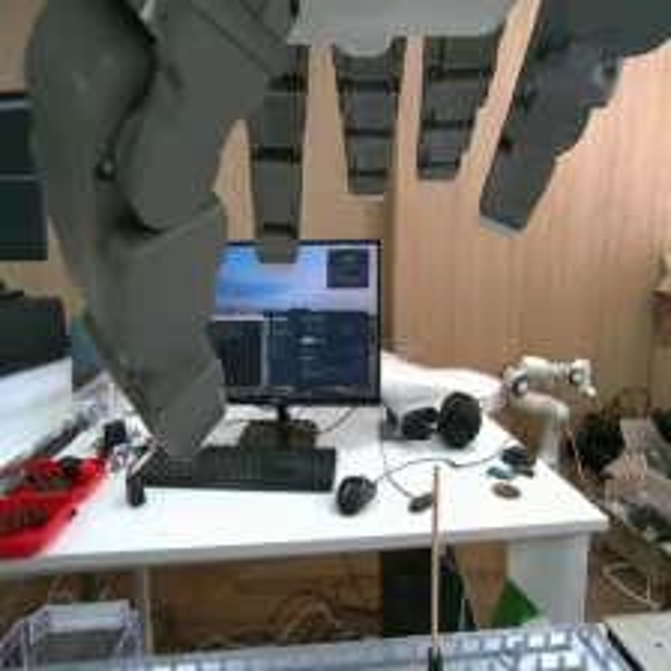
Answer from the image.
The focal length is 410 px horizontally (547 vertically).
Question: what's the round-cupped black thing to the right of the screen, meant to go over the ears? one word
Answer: Headphones

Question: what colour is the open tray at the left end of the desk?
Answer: The tray is red.

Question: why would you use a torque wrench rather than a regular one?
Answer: It lets you tighten a fastener to a set torque, so it's neither too loose nor overtightened.

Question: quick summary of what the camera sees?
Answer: A grey robotic hand hangs in front of a cluttered white desk with a computer setup, with a small white robot arm behind it and wood-panelled walls at the back.

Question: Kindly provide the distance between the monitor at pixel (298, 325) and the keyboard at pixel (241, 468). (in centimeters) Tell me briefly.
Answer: I'd say 31.2 cm.

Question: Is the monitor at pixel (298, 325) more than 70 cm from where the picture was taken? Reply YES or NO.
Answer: YES.

